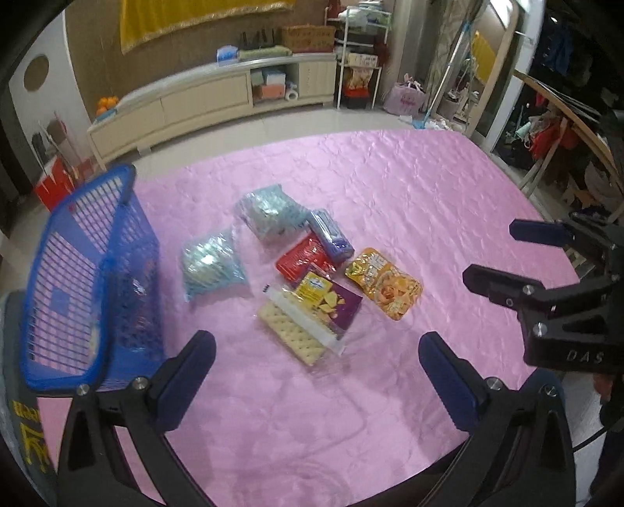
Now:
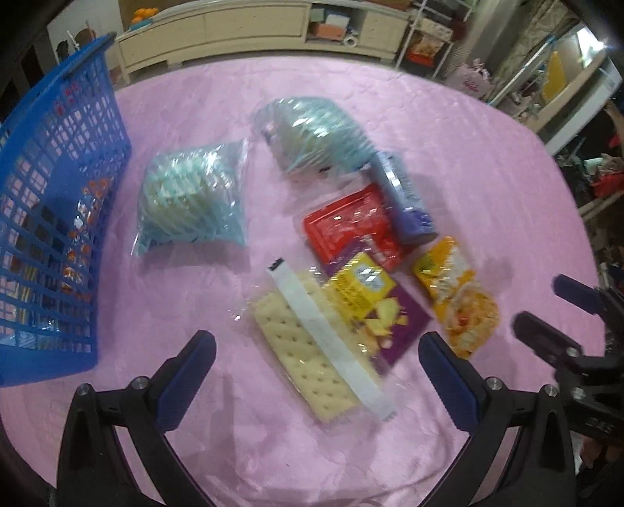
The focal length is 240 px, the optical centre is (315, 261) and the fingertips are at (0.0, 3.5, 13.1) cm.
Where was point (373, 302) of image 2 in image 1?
[321, 295]
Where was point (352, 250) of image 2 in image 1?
[305, 272]
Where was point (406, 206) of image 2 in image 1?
[330, 240]
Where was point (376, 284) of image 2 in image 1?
[321, 287]
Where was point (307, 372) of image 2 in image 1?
[293, 337]
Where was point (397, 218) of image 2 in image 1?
[327, 248]
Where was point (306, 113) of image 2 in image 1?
[263, 202]
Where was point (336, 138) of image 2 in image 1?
[283, 213]
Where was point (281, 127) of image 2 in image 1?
[251, 213]
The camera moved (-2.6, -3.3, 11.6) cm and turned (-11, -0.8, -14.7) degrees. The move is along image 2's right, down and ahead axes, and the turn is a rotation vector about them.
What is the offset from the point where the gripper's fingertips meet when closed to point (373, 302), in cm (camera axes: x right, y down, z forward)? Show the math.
Match in image 1: (321, 295)
Lens distortion: small
Without the rotation = (321, 295) rotated by (11, 0.8, 14.7) degrees = (321, 250)
Parallax in x = 321 - 373 = -52 px
Pixels from centre = 321 - 315 = 6 px
Depth = (focal length × move right - pixels from centre × move ahead) / parallax = (240 × (-2.6) - 6 × 11.6) / (-52) = (-624 - 69.6) / (-52) = -693.6 / (-52) = 13.3 cm
Right of the camera = (x - centre x) × depth / focal length = (373 - 315) × 13.3 / 240 = 3.2 cm
Down from the camera = (y - centre y) × depth / focal length = (302 - 261) × 13.3 / 240 = 2.3 cm
From the fingertips = (right, down, depth) - fingertips = (3.2, 2.3, 13.3) - (0.0, 3.5, 13.1) = (3.2, -1.2, 0.2) cm
Would the fingertips close on that exact spot? maybe
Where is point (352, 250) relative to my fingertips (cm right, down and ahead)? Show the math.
Match in image 1: (305, 272)
Lens distortion: small
Without the rotation = (305, 272) rotated by (11, 0.8, 14.7) degrees = (312, 224)
Parallax in x = 312 - 352 = -40 px
Pixels from centre = 312 - 315 = -3 px
Depth = (focal length × move right - pixels from centre × move ahead) / parallax = (240 × (-2.6) - (-3) × 11.6) / (-40) = (-624 - (-34.8)) / (-40) = -589.2 / (-40) = 14.7 cm
Right of the camera = (x - centre x) × depth / focal length = (352 - 315) × 14.7 / 240 = 2.3 cm
Down from the camera = (y - centre y) × depth / focal length = (250 - 261) × 14.7 / 240 = -0.7 cm
From the fingertips = (right, down, depth) - fingertips = (2.3, -0.7, 14.7) - (0.0, 3.5, 13.1) = (2.3, -4.2, 1.6) cm
Would the fingertips close on that exact spot? no
